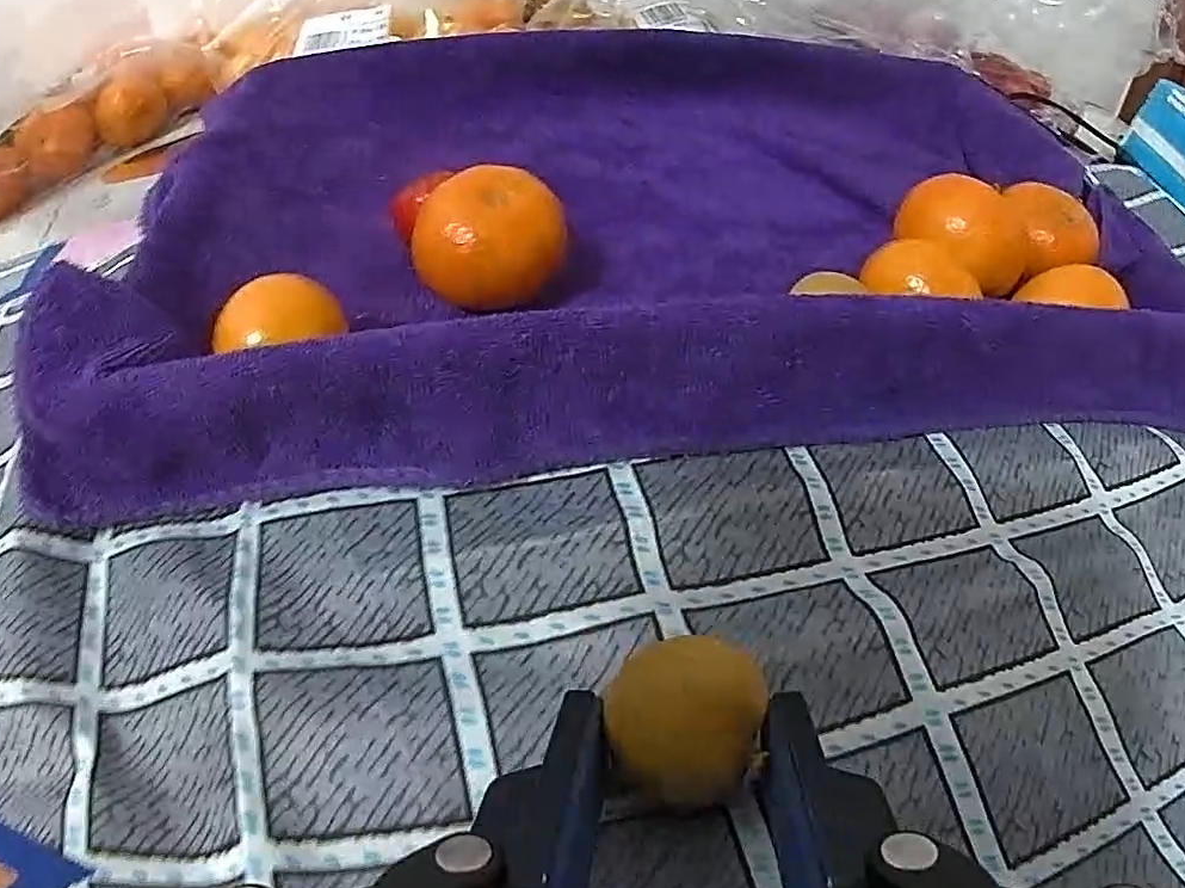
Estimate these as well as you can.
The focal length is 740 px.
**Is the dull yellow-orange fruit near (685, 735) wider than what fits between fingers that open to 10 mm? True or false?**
true

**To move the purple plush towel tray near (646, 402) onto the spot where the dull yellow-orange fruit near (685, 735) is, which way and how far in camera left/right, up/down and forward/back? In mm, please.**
right 8, down 58 and back 45

